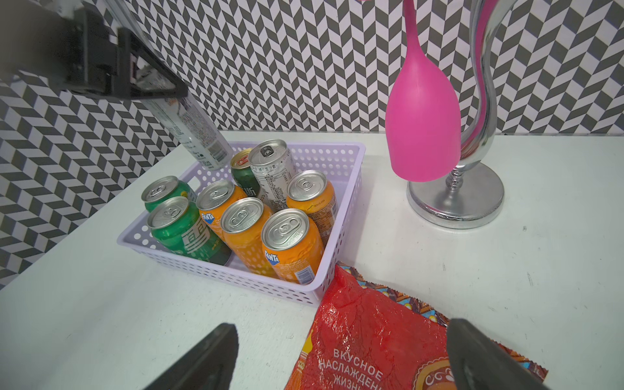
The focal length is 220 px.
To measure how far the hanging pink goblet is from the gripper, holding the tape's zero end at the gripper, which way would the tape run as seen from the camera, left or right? right
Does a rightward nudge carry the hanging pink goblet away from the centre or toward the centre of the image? away from the centre
